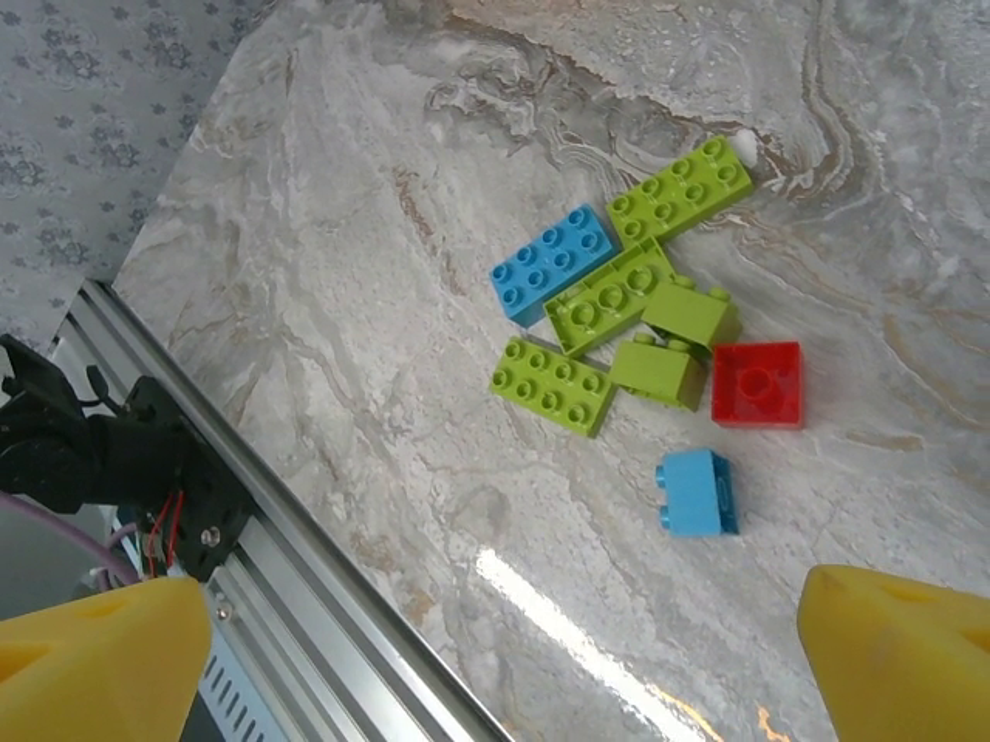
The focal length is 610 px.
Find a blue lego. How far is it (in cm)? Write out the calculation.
Pixel: (576, 246)
Edges: (502, 304), (604, 229)
Apparent size = sqrt((604 - 502)^2 + (304 - 229)^2) = 127 px
True size: about 6.3 cm
Depth = focal length * true size / apparent size = 610 * 6.3 / 127 = 30.3 cm
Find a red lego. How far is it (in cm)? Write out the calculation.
Pixel: (758, 385)
Edges: (757, 345), (757, 427)
Apparent size = 427 - 345 = 82 px
True size: about 3.3 cm
Depth = focal length * true size / apparent size = 610 * 3.3 / 82 = 24.5 cm
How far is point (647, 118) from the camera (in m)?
0.318
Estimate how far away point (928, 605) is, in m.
0.075
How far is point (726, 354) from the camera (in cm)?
24.5
